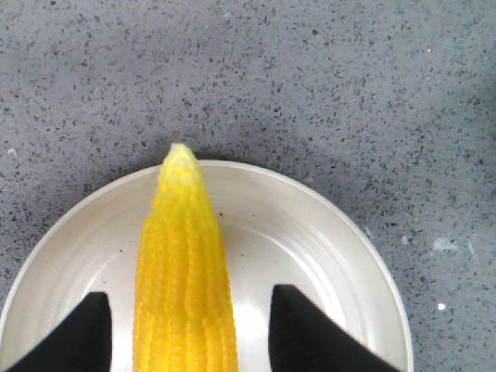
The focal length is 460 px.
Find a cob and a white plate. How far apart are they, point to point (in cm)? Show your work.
Cob: at (184, 366), depth ≈ 17.9 cm
White plate: at (286, 236), depth ≈ 23.9 cm
Offset in the image plane ≈ 7.0 cm
Depth offset = 23.9 − 17.9 = 6.0 cm
Straight-line distance = √(offset in the image plane² + depth offset²) = √(7.0² + 6.0²) = 9.2 cm
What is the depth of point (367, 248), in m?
0.225
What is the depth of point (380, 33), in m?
0.258
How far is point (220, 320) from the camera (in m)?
0.188
